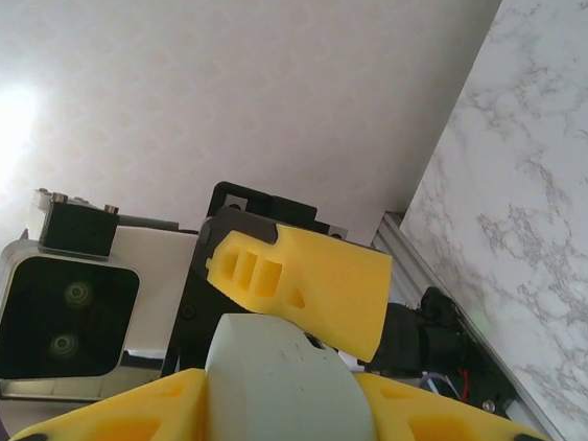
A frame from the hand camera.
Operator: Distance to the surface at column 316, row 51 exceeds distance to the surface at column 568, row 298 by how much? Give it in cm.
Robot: That's about 20.8 centimeters.
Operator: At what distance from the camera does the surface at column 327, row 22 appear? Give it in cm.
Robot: The surface at column 327, row 22 sits about 61.6 centimeters away.
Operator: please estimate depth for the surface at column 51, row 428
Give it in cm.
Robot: Looks like 6.2 centimeters.
